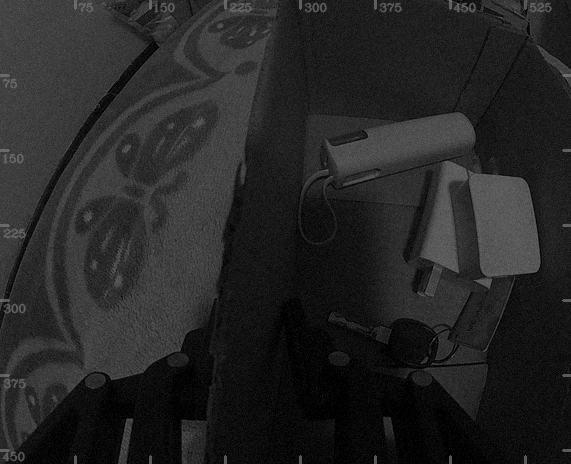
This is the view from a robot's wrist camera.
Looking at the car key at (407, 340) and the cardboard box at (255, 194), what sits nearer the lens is the cardboard box.
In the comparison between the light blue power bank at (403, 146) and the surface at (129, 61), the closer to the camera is the light blue power bank at (403, 146).
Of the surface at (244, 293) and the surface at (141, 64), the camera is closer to the surface at (244, 293).
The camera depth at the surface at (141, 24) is 0.689 m.
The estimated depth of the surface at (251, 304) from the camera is 0.068 m.
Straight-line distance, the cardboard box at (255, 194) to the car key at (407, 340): 0.123 m.
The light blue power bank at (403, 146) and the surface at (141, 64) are 1.184 m apart.
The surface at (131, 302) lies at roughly 0.171 m from the camera.
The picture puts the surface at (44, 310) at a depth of 0.183 m.
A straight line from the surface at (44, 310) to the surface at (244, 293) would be 0.260 m long.
